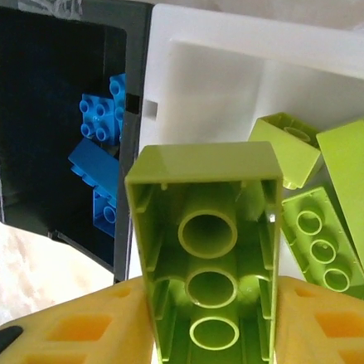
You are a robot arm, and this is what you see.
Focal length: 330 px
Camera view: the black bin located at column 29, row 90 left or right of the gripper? Looks like left.
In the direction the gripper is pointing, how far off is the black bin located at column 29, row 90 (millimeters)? That'd be 125 mm.
